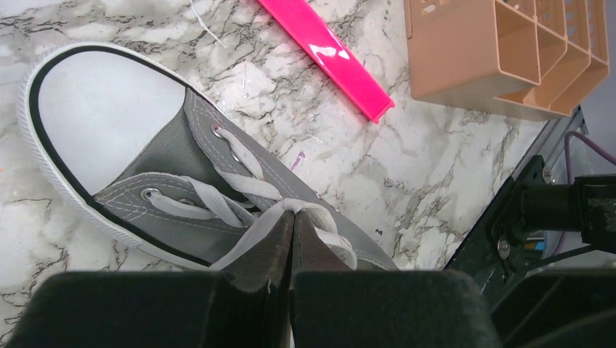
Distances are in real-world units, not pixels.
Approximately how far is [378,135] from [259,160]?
153 mm

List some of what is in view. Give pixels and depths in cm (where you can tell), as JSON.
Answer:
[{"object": "white lace", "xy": [250, 230]}, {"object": "grey sneaker", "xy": [163, 163], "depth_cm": 15.0}, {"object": "pink bar", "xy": [327, 54], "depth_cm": 25.0}]

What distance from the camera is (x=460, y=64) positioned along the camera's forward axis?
284 millimetres

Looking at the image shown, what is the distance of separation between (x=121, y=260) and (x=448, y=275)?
7.52 inches

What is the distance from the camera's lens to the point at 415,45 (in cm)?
32.3

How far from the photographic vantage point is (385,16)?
31.4 cm

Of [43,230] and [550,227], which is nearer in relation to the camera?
[43,230]

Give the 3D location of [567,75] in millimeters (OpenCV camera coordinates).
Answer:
(335, -134, 407)

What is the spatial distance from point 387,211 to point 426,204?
6.0cm

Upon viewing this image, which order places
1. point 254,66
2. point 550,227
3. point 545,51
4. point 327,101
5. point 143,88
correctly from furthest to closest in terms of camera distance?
1. point 550,227
2. point 545,51
3. point 327,101
4. point 254,66
5. point 143,88

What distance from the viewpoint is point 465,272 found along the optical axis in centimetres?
36.7

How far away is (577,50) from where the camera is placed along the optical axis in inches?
14.77

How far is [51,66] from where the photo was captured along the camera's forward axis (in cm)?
13.2

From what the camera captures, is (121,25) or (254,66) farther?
(254,66)

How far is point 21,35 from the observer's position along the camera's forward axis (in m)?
0.16

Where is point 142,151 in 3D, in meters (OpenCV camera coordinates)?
(-0.078, -0.012, 0.145)

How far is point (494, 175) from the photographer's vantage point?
1.373 ft

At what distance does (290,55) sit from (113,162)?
157 millimetres
